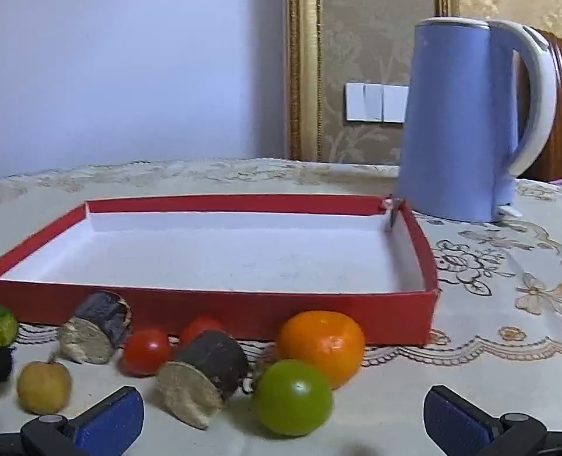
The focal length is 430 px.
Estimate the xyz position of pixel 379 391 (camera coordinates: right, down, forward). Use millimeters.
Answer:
(49, 80, 202)

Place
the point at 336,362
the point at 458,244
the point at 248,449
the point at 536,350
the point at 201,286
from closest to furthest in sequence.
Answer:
the point at 248,449
the point at 336,362
the point at 536,350
the point at 201,286
the point at 458,244

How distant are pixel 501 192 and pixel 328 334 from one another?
0.345m

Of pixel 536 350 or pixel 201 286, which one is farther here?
pixel 201 286

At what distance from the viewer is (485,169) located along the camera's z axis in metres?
0.439

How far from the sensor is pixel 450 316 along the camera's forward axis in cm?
26.8

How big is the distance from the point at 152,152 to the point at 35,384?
95.6 cm

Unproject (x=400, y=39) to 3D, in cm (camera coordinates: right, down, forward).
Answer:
(27.7, -45.1, 93.4)

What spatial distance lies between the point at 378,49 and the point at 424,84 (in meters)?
0.551

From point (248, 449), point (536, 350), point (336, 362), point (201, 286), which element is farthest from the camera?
point (201, 286)

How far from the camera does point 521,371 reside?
20.7 centimetres

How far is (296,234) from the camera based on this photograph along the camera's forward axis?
0.402 meters

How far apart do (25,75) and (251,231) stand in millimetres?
962

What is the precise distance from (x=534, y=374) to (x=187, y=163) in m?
0.667

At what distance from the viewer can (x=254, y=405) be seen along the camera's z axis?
0.174 m

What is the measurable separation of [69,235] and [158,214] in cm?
9.2

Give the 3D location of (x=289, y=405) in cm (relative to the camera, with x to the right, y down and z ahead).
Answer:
(0.3, 7.1, 16.6)

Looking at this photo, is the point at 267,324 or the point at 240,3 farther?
the point at 240,3

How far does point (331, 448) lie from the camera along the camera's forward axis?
0.167 m

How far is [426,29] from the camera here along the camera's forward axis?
0.445 metres

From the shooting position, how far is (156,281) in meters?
0.321

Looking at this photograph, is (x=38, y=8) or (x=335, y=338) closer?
(x=335, y=338)

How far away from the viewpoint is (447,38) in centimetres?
42.0
